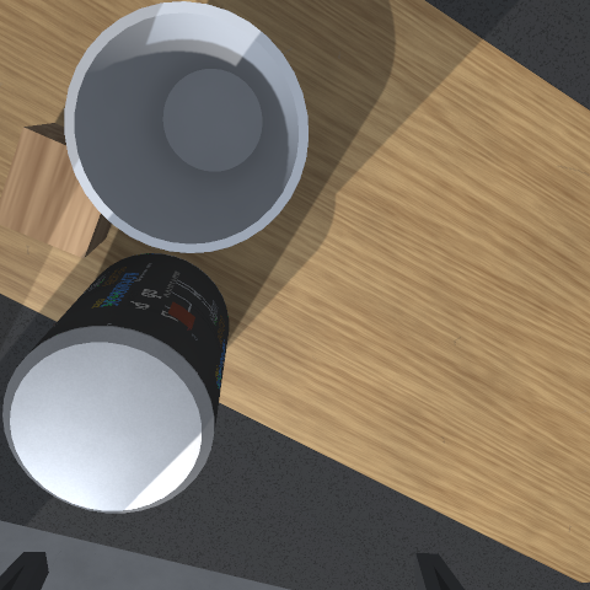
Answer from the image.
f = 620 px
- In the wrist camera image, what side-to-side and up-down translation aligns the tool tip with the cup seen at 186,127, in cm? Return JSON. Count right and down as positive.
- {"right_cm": -3.7, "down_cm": -5.8}
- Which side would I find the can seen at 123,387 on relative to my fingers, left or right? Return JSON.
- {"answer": "left"}
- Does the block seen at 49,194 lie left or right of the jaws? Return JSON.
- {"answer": "left"}
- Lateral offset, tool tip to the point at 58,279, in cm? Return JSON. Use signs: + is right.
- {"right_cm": -10.4}
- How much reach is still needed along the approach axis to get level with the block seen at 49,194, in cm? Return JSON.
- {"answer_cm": 17.0}
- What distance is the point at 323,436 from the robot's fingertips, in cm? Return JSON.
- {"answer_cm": 23.9}
